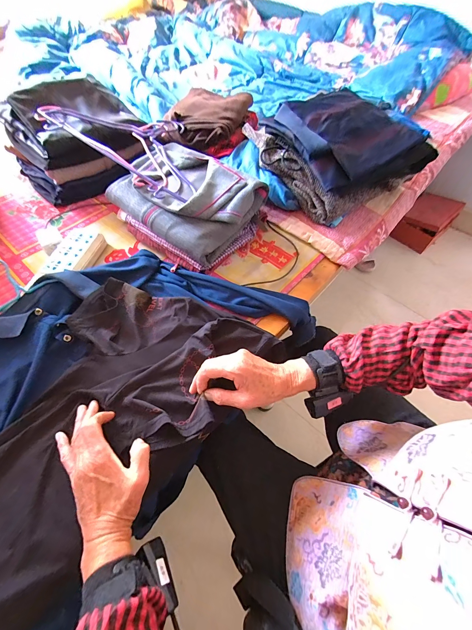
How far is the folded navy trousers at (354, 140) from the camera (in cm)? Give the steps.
Endpoints: (282, 134), (426, 134)
Actual span ≈ 33.2 cm
Span in pixels = 426 - 282 = 144 px
Focal length ≈ 270 px
Distance = focal length · actual span / span in pixels = 270 · 33.2 / 144 = 62.2 cm
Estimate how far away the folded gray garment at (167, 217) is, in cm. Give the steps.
Endpoints: (121, 177), (227, 254)
Actual span ≈ 27.9 cm
Span in pixels = √((227 - 121)² + (254 - 177)²) = 131 px
Distance = focal length · actual span / span in pixels = 270 · 27.9 / 131 = 57.5 cm
